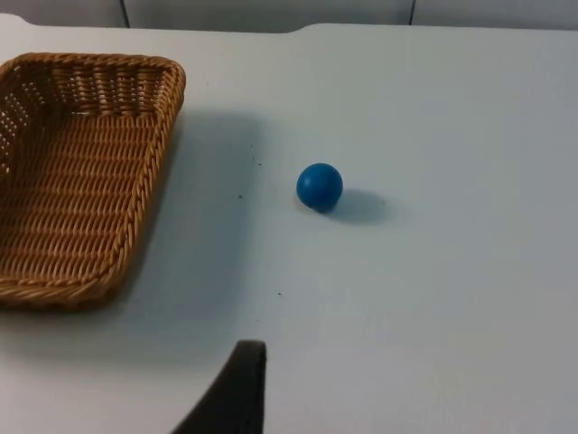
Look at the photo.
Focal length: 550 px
The estimated width of the ball seen at x=320, y=183 is 41 mm.
The z-distance from the camera to the basket seen at x=87, y=119 is 603 mm.
From the viewpoint of this photo, the ball seen at x=320, y=183 is 497 mm away.
